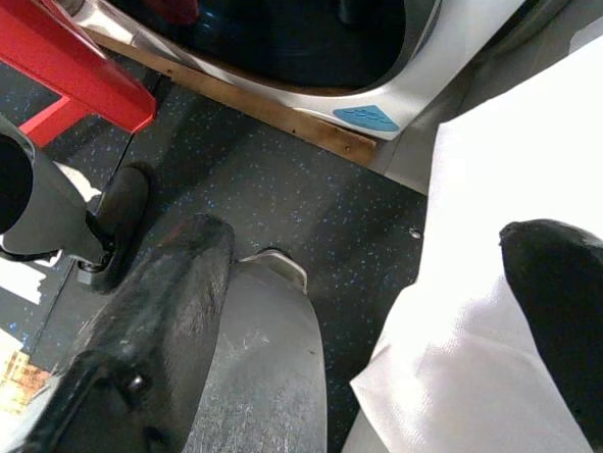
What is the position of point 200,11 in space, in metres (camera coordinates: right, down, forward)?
(-0.159, -0.338, 0.640)

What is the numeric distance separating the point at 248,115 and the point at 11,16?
325 millimetres

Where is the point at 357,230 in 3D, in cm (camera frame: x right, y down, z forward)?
(8.8, 0.6, 64.7)

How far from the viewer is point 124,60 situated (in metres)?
0.714

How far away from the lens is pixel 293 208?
0.649 metres

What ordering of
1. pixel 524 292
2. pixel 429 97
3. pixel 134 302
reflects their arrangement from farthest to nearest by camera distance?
1. pixel 429 97
2. pixel 524 292
3. pixel 134 302

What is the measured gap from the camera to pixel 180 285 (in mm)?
67

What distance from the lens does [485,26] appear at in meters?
0.330

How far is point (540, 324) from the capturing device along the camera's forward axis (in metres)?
0.089

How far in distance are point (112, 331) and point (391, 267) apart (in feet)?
2.006

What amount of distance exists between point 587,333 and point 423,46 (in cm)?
36.2

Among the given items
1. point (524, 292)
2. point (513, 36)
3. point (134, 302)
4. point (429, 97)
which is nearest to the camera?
point (134, 302)

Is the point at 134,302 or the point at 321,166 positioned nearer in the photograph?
the point at 134,302

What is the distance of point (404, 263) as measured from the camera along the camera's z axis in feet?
2.114

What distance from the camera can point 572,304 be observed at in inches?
3.03

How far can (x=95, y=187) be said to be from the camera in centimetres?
66.2

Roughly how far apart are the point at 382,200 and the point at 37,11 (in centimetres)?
49.4

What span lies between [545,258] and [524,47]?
64.7cm

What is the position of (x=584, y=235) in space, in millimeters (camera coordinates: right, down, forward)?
(54, 2, 78)

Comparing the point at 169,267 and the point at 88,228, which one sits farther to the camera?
the point at 88,228

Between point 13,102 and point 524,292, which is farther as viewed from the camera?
point 13,102

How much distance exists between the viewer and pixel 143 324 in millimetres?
60

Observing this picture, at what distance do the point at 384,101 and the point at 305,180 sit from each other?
179 millimetres
